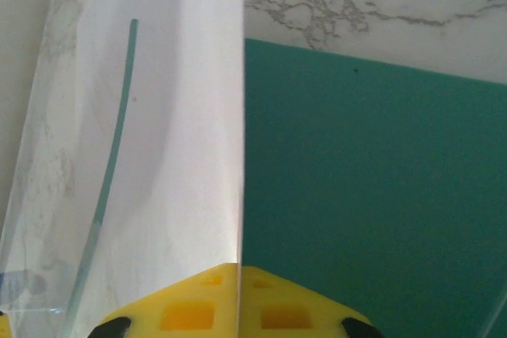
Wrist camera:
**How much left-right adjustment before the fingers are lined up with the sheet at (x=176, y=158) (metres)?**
Left: 0.033 metres

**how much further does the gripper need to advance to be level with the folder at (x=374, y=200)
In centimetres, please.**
Approximately 1.0 centimetres

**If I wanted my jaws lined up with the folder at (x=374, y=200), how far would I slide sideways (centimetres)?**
Right: 3.8 centimetres

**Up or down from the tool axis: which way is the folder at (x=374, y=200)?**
Up

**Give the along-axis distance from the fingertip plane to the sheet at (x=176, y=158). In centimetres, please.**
Approximately 9.1 centimetres

